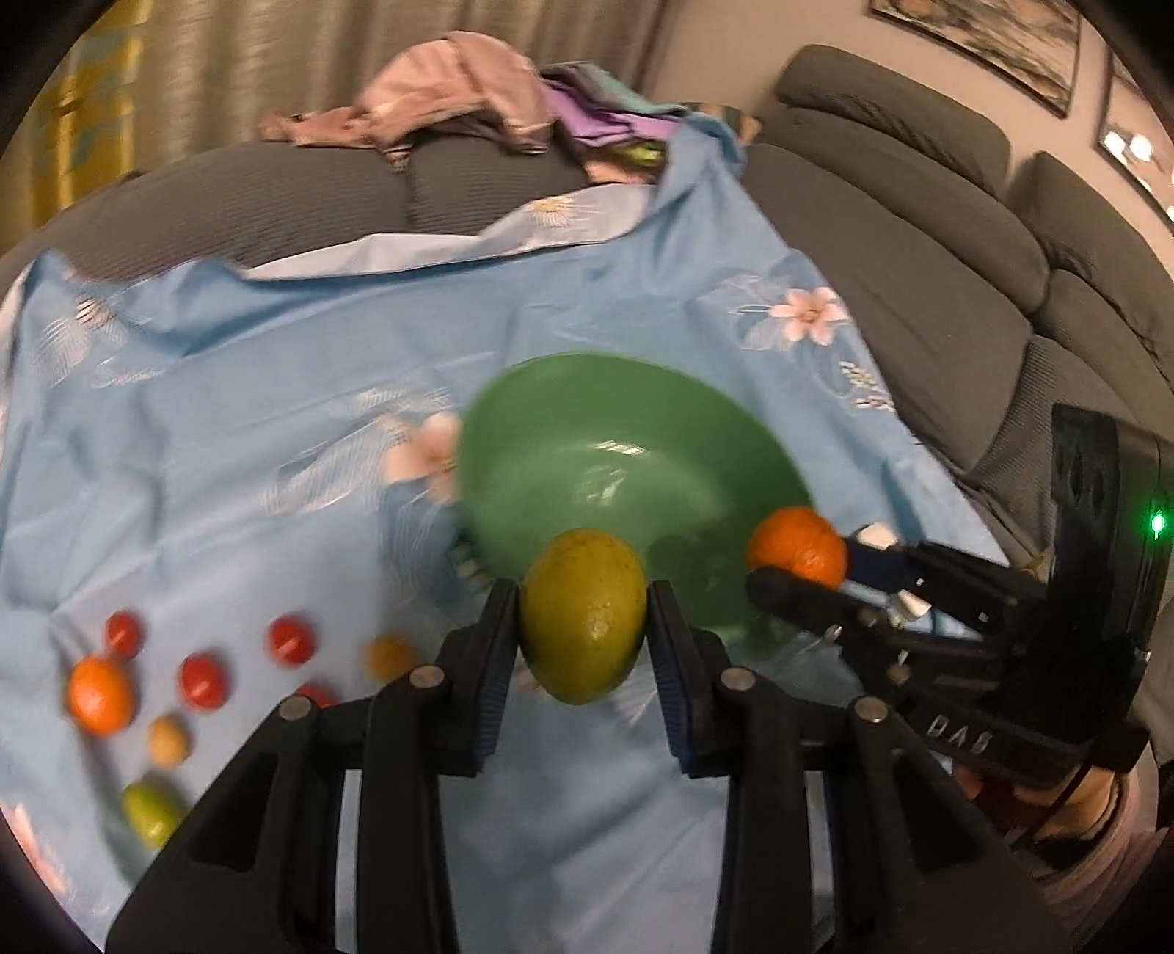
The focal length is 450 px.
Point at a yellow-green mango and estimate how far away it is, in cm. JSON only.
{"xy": [583, 613], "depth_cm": 10.0}
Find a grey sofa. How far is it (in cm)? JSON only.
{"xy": [919, 242], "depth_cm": 57.8}
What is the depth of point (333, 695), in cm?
18.3
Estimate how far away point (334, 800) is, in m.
0.06
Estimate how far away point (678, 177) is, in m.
0.51
